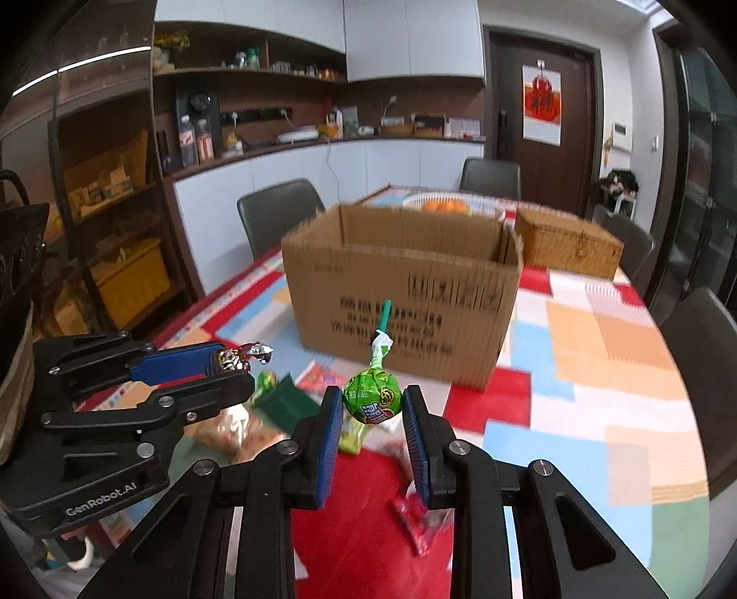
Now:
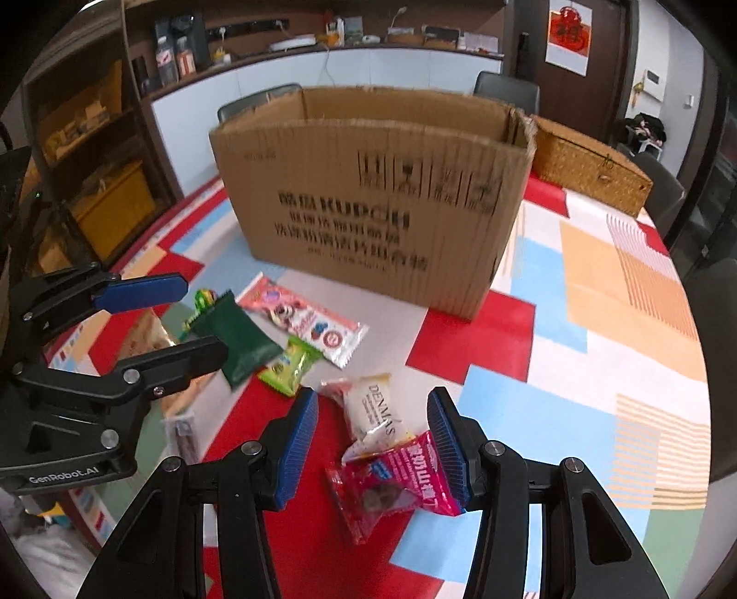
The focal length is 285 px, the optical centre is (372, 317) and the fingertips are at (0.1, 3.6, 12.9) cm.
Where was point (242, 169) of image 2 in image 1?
[310, 277]
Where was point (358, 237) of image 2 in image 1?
[401, 334]
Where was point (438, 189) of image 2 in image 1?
[462, 299]
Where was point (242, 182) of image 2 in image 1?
[308, 286]
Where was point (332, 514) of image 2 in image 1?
[399, 532]
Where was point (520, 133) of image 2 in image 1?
[511, 248]
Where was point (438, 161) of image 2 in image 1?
[463, 281]
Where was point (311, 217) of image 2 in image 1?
[366, 318]
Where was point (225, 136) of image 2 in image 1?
[298, 249]
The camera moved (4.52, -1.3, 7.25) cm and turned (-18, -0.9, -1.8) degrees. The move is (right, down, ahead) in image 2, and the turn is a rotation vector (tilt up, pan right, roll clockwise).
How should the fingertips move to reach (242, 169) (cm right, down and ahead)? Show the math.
In image 1: (310, 277)
Lens distortion: too large to triangulate
Depth by eye ≈ 18.3 cm
Right of the camera ≈ -10.1 cm
Down from the camera ≈ -11.5 cm
From the fingertips = (right, down, depth) - fingertips = (-10.1, -11.5, 18.3) - (0.1, 3.6, 12.9) = (-10.2, -15.1, 5.4) cm
Between the fingers? no
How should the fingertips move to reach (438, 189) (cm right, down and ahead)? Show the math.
In image 1: (462, 299)
Lens distortion: small
With the camera's turn undone = (462, 299) rotated by (18, 0.9, 1.8) degrees = (476, 207)
Parallax in x = 476 - 438 = 38 px
Pixels from centre = 476 - 372 = 104 px
Depth = (focal length × move right - pixels from centre × move ahead) / parallax = (285 × 4.52 - 104 × 7.25) / 38 = (1288.2 - 754) / 38 = 534.2 / 38 = 14.1 cm
Right of the camera ≈ 3.6 cm
Down from the camera ≈ -7.0 cm
From the fingertips = (right, down, depth) - fingertips = (3.6, -7.0, 14.1) - (0.1, 3.6, 12.9) = (3.5, -10.6, 1.2) cm
Between the fingers? no
